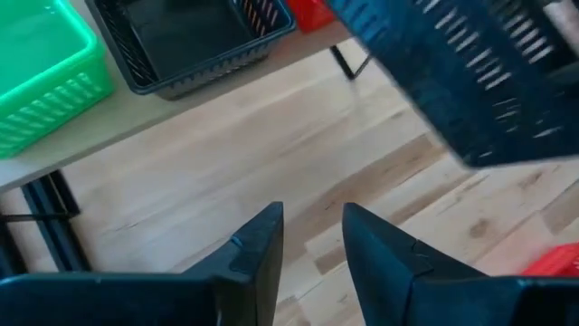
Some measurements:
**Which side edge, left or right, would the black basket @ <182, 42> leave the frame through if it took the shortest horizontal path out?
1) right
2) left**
2)

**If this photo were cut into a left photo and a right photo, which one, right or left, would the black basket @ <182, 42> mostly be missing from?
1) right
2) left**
1)

